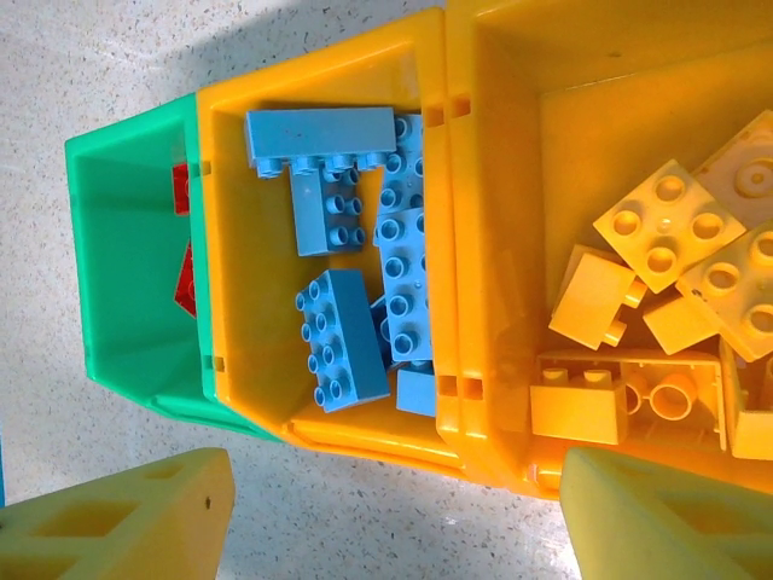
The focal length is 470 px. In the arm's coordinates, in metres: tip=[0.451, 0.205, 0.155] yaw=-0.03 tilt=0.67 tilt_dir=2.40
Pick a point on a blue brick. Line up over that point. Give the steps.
Blue brick: at (344, 359)
Spot straight below the gripper: (508, 391)
Error right in the picture ≈ -0.082 m
Error up in the picture ≈ 0.001 m
Picture right, in the arm's axes = (cos(yaw), sin(yaw)) = (cos(-0.03), sin(-0.03)) = (1.000, -0.030)
Picture up, in the arm's axes = (-sin(yaw), cos(yaw)) = (0.030, 1.000)
Move = error right × picture right + error up × picture up = -0.082 × (1.000, -0.030) + 0.001 × (0.030, 1.000) = (-0.082, 0.003) m
Goal = tip + move = (0.451, 0.205) + (-0.082, 0.003) = (0.369, 0.208) m
Distance to move = √((-0.082)² + 0.003²) = 0.082 m
Lined up to begin with (within 0.02 m)? 0.082 ≥ 0.02, so no
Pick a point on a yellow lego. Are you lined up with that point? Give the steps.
Yellow lego: at (669, 224)
Spot straight below the gripper: (508, 391)
Error right in the picture ≈ 0.045 m
Error up in the picture ≈ 0.054 m
Picture right, in the arm's axes = (cos(yaw), sin(yaw)) = (cos(-0.03), sin(-0.03)) = (1.000, -0.030)
Picture up, in the arm's axes = (-sin(yaw), cos(yaw)) = (0.030, 1.000)
Move = error right × picture right + error up × picture up = 0.045 × (1.000, -0.030) + 0.054 × (0.030, 1.000) = (0.047, 0.053) m
Goal = tip + move = (0.451, 0.205) + (0.047, 0.053) = (0.498, 0.258) m
Distance to move = √(0.047² + 0.053²) = 0.071 m
Lined up (within 0.02 m)? 0.071 ≥ 0.02, so no
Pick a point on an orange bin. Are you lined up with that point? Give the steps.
Orange bin: at (575, 96)
Spot straight below the gripper: (508, 391)
Error right in the picture ≈ 0.010 m
Error up in the picture ≈ 0.113 m
Picture right, in the arm's axes = (cos(yaw), sin(yaw)) = (cos(-0.03), sin(-0.03)) = (1.000, -0.030)
Picture up, in the arm's axes = (-sin(yaw), cos(yaw)) = (0.030, 1.000)
Move = error right × picture right + error up × picture up = 0.010 × (1.000, -0.030) + 0.113 × (0.030, 1.000) = (0.013, 0.113) m
Goal = tip + move = (0.451, 0.205) + (0.013, 0.113) = (0.464, 0.318) m
Distance to move = √(0.013² + 0.113²) = 0.114 m
Lined up (within 0.02 m)? 0.114 ≥ 0.02, so no
